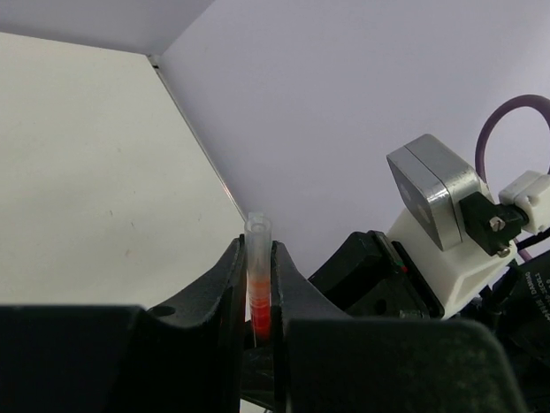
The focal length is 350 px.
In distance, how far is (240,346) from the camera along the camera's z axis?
11.9 centimetres

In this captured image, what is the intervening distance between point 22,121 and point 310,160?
0.499 metres

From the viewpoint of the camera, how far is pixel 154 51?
0.765m

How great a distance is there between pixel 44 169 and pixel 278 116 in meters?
0.444

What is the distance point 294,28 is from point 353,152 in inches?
10.60

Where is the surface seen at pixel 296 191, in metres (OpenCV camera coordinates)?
(0.048, -0.033, 0.768)

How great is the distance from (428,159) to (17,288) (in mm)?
420

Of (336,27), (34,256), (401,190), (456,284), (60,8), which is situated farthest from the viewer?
(336,27)

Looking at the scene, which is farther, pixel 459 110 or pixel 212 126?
pixel 212 126

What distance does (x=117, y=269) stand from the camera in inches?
18.54

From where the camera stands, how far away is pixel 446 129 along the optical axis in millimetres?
630

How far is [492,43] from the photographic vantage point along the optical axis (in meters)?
0.571

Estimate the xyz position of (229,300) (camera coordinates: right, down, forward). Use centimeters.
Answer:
(-1.2, 2.4, 8.8)

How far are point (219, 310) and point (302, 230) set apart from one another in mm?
716

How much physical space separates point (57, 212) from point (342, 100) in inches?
20.61

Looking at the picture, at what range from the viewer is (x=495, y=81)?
0.584m

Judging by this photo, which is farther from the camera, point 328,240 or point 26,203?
point 328,240

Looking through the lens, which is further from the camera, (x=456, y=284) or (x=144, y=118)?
(x=144, y=118)

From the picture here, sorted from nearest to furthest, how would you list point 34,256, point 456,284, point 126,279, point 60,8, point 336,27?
point 456,284 → point 34,256 → point 126,279 → point 60,8 → point 336,27

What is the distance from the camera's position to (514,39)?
55.9 centimetres

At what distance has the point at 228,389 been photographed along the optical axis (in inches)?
3.47

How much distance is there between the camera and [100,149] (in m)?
0.536

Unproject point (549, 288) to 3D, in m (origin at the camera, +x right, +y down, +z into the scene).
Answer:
(0.138, 0.041, 0.172)
